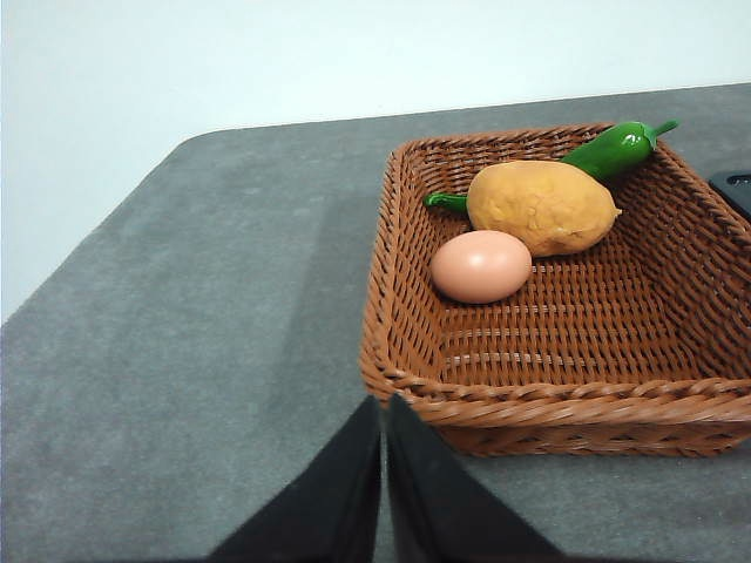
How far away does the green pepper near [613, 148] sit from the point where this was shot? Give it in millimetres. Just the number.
368
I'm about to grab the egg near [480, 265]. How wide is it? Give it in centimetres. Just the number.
6.0
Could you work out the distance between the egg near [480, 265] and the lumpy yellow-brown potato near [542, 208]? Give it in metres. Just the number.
0.059
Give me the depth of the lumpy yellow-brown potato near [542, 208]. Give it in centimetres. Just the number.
32.6
